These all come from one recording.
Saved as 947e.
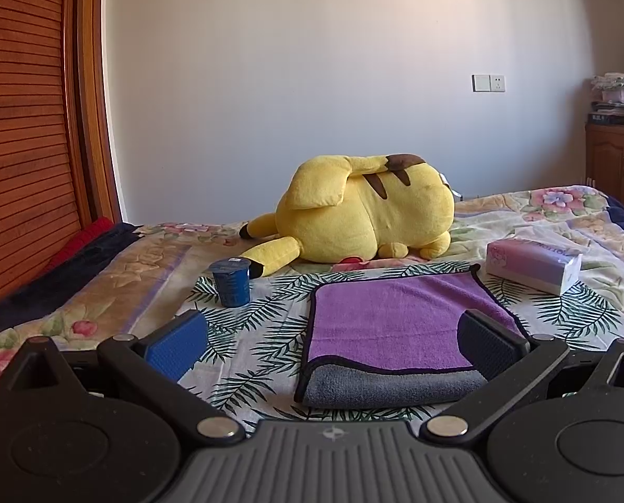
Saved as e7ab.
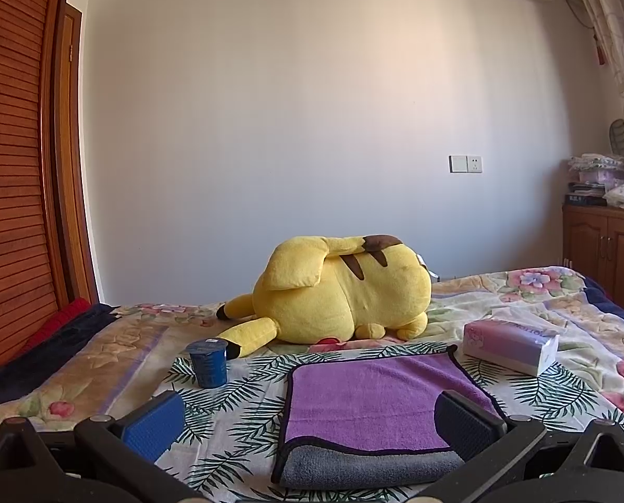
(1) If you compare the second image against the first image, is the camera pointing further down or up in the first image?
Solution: down
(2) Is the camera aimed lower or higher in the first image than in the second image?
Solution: lower
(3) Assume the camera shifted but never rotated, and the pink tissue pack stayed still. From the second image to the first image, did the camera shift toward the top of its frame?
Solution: no
